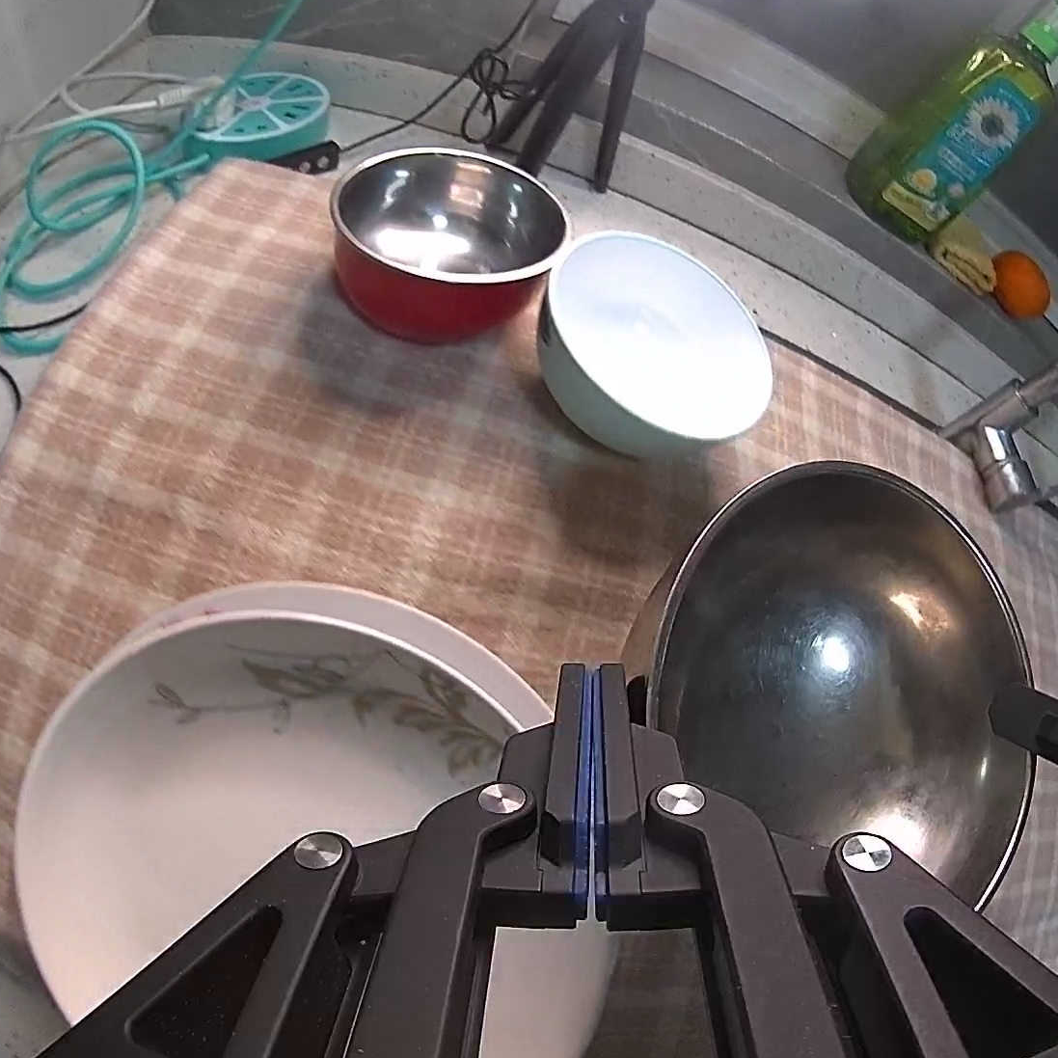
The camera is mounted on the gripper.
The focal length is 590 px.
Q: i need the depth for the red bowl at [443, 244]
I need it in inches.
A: 10.5 inches.
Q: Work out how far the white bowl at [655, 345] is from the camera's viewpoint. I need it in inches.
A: 10.8 inches.
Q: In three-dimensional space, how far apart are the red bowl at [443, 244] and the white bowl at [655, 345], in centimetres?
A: 11.9 centimetres.
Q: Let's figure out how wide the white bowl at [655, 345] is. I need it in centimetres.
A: 10.4 centimetres.
